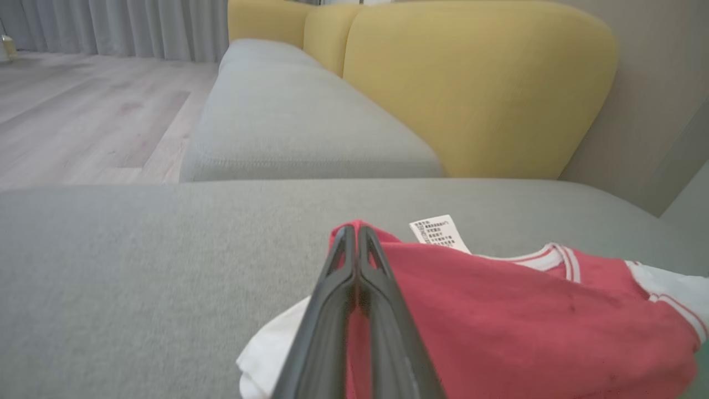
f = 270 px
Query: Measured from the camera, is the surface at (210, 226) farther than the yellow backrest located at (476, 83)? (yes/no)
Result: no
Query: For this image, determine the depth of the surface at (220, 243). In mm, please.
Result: 240mm from the camera.
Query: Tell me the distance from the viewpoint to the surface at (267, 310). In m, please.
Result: It's 0.190m away.
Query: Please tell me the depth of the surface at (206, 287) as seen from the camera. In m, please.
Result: Roughly 0.199m.
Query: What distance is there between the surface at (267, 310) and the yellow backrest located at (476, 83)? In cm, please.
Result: Close to 63.8cm.
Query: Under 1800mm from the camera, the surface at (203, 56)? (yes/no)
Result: no
